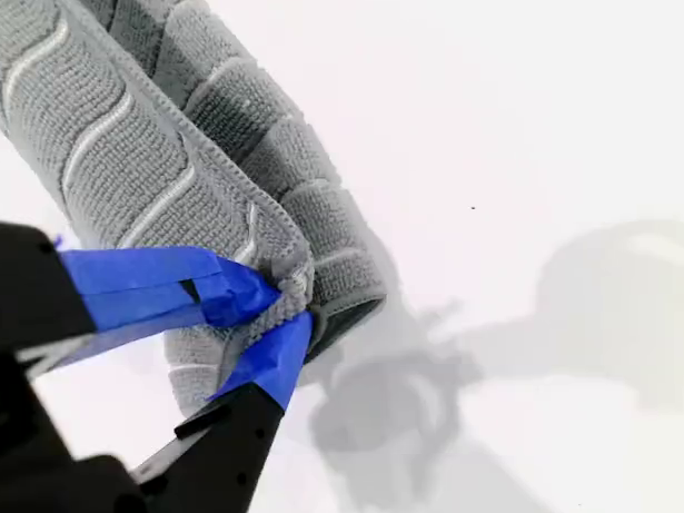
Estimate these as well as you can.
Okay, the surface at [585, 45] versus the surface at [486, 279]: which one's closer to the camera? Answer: The surface at [585, 45].
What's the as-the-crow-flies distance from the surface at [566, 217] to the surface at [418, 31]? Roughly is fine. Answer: Around 7 centimetres.
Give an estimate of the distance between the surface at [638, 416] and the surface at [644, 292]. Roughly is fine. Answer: Around 4 centimetres.
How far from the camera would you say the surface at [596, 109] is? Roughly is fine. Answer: Around 14 centimetres.
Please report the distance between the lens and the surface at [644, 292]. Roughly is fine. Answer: Around 15 centimetres.
